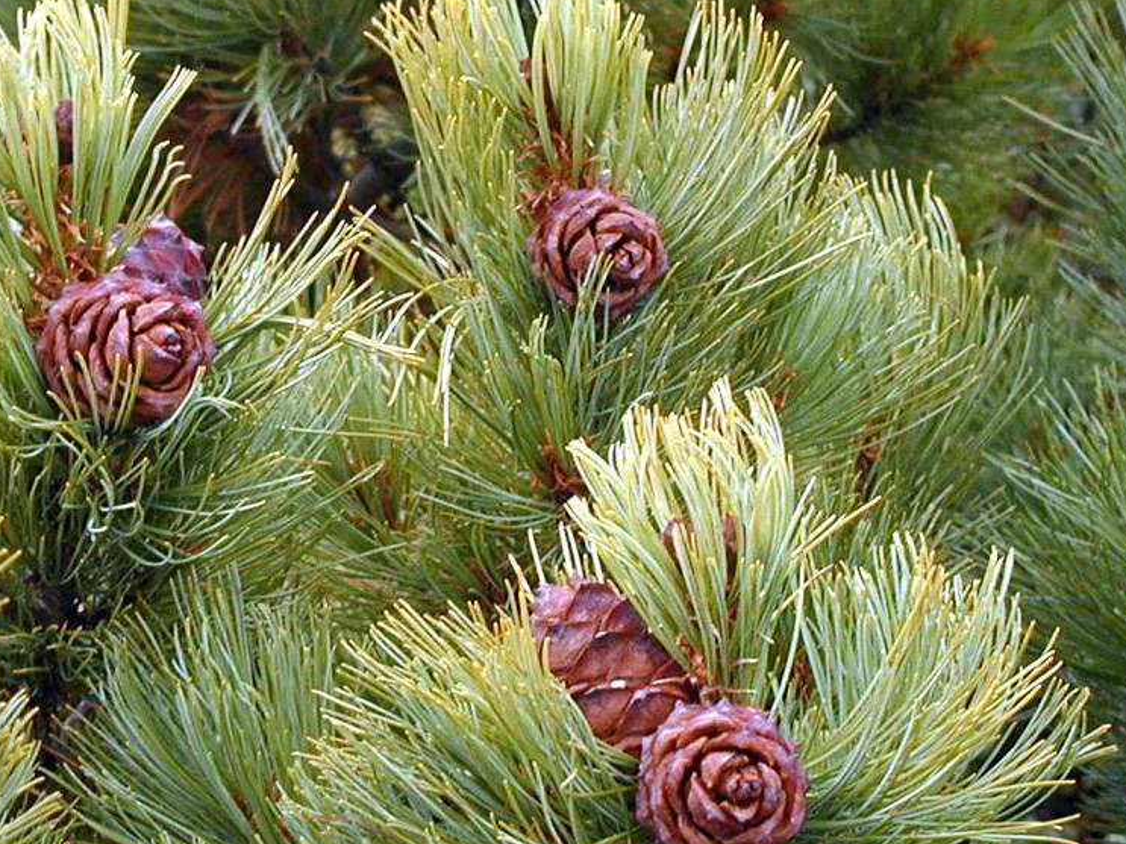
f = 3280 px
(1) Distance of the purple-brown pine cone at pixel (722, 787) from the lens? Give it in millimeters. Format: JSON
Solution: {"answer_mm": 642}
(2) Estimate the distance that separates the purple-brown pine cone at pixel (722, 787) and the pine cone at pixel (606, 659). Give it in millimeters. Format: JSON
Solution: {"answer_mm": 41}
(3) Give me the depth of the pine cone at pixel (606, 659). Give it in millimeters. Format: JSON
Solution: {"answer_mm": 668}
